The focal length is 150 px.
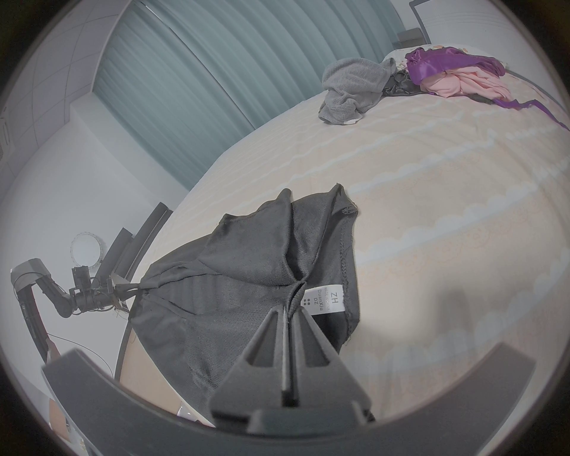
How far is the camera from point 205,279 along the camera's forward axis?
0.642 ft

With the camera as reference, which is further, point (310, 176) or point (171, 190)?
point (171, 190)

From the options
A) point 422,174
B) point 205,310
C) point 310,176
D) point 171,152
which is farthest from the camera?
point 171,152

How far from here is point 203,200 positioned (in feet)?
1.689

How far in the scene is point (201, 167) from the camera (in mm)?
1996

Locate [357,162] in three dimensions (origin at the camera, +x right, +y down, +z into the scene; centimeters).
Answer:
(9.4, -8.5, 18.0)

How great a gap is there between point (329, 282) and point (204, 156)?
2324mm

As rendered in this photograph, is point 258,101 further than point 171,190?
No

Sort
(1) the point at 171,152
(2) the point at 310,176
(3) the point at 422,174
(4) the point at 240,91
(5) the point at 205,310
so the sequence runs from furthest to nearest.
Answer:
(1) the point at 171,152 → (4) the point at 240,91 → (2) the point at 310,176 → (5) the point at 205,310 → (3) the point at 422,174

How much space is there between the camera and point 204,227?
13.37 inches

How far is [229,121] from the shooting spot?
141.1 centimetres

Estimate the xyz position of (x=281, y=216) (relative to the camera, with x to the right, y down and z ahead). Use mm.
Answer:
(-4, -13, 161)

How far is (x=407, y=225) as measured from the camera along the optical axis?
0.103 meters

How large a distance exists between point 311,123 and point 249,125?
1.375 meters

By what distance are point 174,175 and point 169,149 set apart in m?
0.486

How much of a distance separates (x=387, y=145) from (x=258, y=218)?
19.8cm

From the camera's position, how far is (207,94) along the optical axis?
1184 mm

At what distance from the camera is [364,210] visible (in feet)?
0.444

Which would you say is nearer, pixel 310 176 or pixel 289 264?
pixel 289 264

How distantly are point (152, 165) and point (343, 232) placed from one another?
2.848m

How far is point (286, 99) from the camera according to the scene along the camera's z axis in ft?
3.801

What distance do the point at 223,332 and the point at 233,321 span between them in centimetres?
1.6

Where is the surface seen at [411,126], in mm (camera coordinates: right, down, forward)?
(188, -152, 161)
